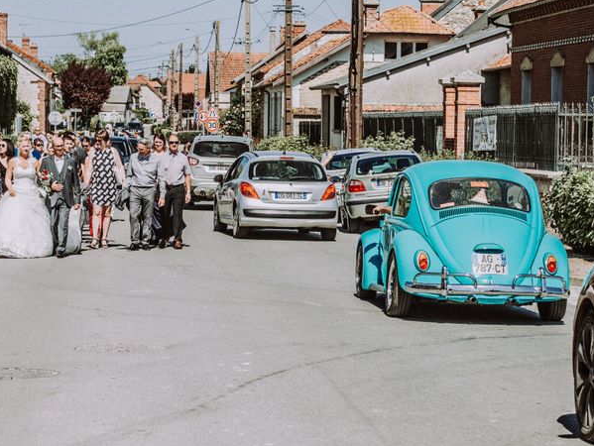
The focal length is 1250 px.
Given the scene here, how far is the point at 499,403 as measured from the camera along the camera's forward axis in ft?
26.5

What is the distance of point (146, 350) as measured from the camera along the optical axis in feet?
33.6

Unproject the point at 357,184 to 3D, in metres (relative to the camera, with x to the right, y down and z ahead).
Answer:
(1.18, -0.74, 24.42)

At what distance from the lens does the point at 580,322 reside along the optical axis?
7.05 meters

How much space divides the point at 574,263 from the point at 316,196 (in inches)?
242

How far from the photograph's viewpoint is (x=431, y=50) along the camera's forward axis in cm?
5371

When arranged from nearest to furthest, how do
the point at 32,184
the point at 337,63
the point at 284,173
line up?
the point at 32,184, the point at 284,173, the point at 337,63

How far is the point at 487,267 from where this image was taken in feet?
38.7

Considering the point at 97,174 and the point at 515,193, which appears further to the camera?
the point at 97,174

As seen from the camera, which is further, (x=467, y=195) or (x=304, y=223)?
(x=304, y=223)

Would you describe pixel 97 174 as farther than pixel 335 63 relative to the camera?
No

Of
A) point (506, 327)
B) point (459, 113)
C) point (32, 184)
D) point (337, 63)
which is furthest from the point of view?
point (337, 63)

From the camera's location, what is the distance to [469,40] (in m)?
53.0

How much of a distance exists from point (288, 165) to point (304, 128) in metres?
48.9

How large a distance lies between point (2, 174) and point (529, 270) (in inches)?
509

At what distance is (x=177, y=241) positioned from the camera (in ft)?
66.5

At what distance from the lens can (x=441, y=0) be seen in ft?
251

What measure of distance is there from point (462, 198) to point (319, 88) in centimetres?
4781

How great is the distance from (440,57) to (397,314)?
4298 centimetres

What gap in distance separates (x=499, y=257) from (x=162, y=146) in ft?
31.3

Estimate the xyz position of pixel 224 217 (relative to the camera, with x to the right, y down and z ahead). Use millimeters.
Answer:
(-1365, -103, 23656)

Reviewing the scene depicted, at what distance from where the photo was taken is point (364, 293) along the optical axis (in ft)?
45.9

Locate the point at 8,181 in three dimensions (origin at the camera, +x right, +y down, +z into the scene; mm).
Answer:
(-4357, -621, 18938)
